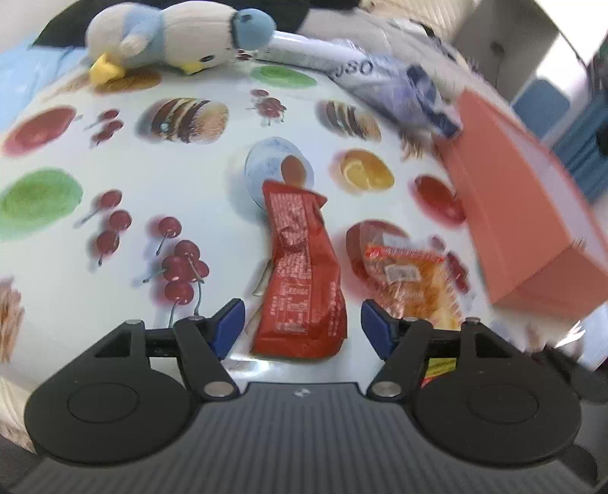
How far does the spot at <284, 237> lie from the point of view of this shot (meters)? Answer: 0.191 m, roughly.
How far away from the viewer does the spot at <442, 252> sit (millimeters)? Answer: That's 284 mm.
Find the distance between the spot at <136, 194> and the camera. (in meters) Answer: It's about 0.202 m away.
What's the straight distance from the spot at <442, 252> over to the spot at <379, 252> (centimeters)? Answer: Close to 9.6 cm.
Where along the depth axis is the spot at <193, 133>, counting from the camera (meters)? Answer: Estimated at 0.269 m.
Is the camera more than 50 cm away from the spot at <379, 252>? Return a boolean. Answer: false
